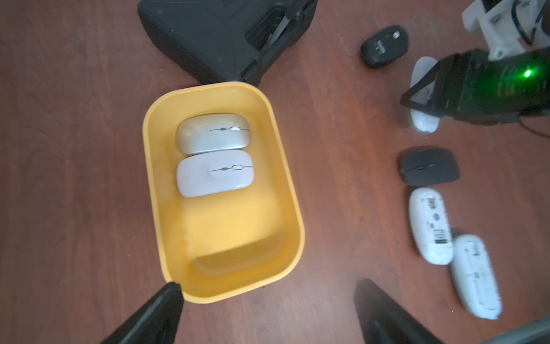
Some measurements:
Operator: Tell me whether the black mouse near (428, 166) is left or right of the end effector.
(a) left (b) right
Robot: b
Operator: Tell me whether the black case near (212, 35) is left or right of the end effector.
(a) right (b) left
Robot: b
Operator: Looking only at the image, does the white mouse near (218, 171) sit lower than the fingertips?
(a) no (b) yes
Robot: a
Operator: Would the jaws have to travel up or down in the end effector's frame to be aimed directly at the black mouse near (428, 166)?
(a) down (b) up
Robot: a
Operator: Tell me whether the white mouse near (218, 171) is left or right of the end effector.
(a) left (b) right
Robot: a
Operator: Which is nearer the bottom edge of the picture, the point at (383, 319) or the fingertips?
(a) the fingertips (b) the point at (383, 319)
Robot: b
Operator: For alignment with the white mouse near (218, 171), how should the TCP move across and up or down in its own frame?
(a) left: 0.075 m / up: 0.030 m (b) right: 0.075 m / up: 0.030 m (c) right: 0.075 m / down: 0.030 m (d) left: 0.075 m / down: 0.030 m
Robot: d
